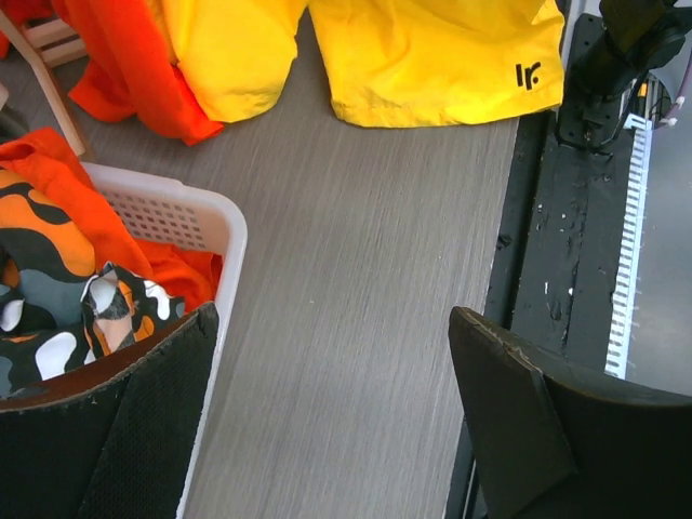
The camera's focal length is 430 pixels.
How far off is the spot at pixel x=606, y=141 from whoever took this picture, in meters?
0.50
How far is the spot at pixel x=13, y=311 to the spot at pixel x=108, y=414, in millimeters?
201
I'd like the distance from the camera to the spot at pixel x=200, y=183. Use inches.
18
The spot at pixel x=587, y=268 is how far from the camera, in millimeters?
462
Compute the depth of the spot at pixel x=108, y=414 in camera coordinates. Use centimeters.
8
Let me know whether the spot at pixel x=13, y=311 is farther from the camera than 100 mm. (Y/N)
Y
